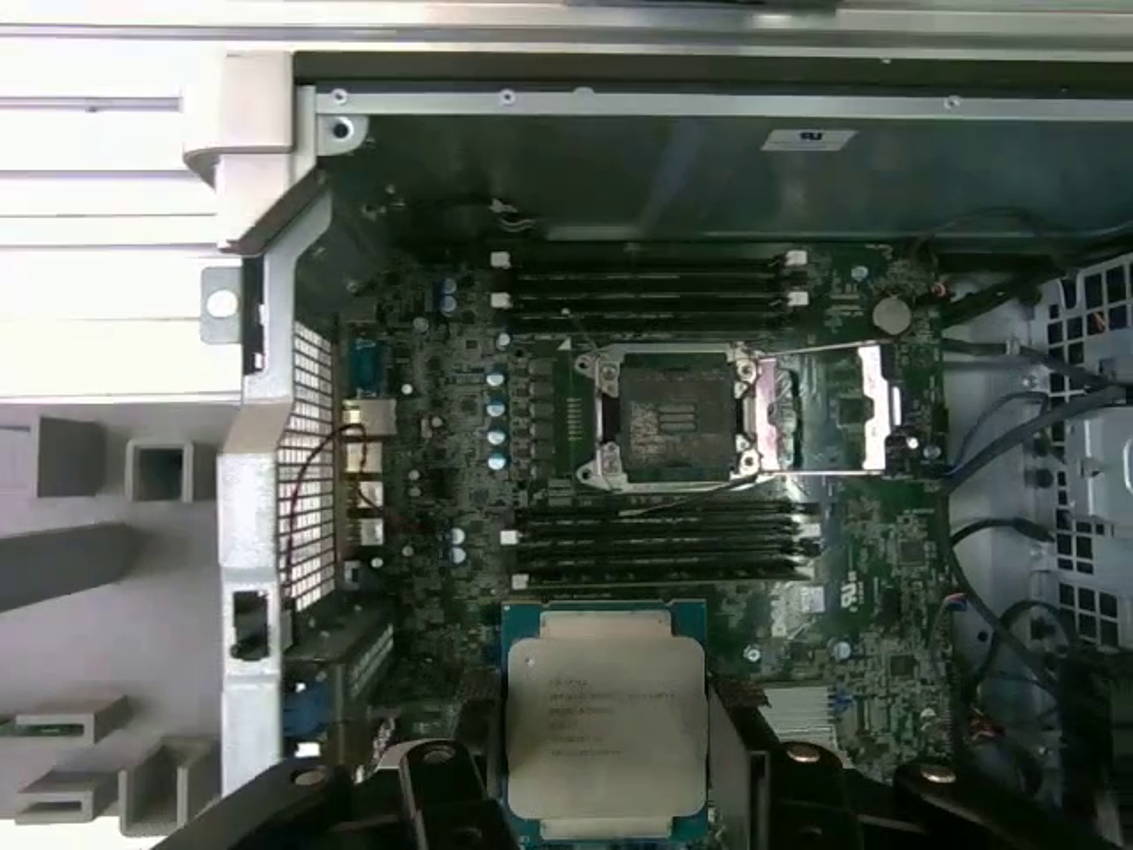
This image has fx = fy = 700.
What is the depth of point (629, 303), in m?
0.36
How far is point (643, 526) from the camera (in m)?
0.35
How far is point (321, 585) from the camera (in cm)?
29.1
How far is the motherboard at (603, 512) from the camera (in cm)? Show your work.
Physical size: about 29.8 cm
Endpoints: (351, 516), (935, 509)
Apparent size = sqrt((935 - 351)^2 + (516 - 509)^2) = 584 px
Distance from the camera = focal length * physical size / apparent size = 700 * 29.8 / 584 = 35.7 cm
